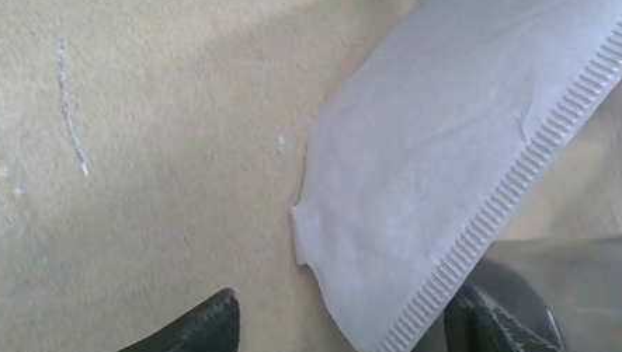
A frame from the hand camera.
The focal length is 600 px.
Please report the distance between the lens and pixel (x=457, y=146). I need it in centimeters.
The depth is 14.1 centimeters.
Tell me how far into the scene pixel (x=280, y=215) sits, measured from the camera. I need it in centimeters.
Pixel (x=280, y=215) sits about 17.6 centimeters away.
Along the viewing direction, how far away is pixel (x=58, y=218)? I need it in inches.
The camera is 5.7 inches from pixel (x=58, y=218).
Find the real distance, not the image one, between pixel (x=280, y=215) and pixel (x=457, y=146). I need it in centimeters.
~5.9 centimeters
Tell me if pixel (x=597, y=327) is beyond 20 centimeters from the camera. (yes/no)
No
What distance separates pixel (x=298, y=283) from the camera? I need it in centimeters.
That's 17.2 centimeters.
